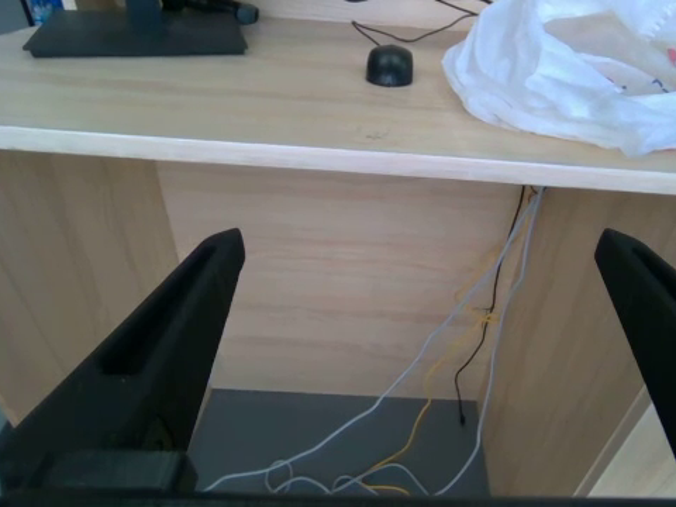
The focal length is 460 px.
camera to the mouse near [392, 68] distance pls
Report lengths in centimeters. 48.8 cm
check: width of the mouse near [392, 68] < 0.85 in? no
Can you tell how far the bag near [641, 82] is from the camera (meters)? 0.501 m
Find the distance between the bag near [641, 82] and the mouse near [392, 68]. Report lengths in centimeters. 27.5 cm
